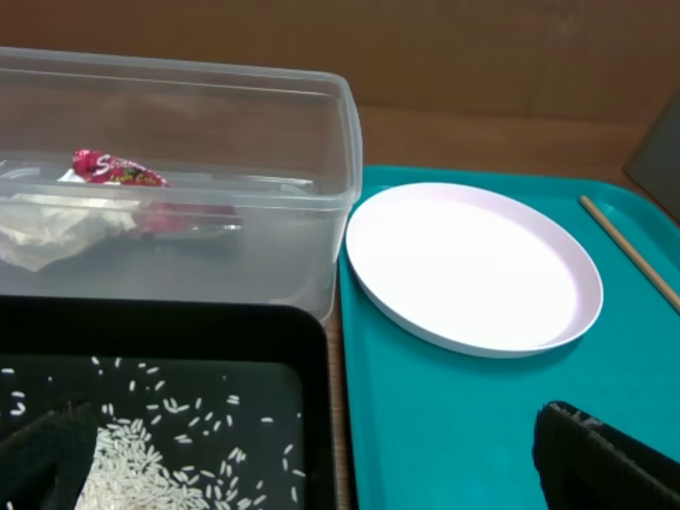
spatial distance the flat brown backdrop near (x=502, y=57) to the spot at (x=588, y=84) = 126 millimetres
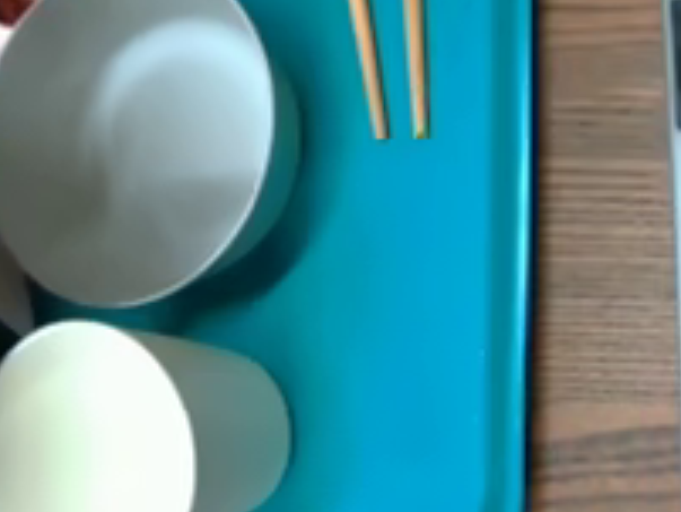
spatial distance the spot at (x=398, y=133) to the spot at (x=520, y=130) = 47 millimetres
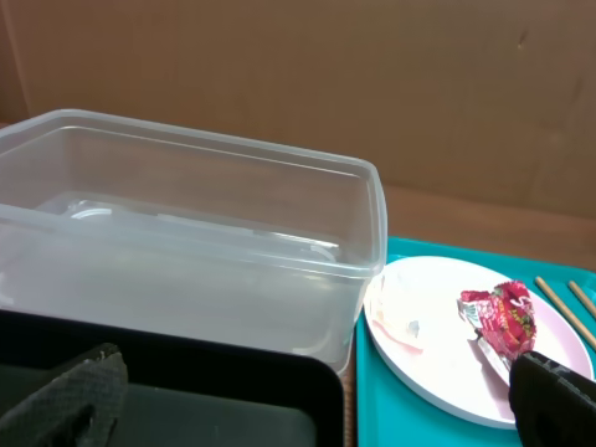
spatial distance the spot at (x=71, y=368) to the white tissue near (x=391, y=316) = 294 millimetres
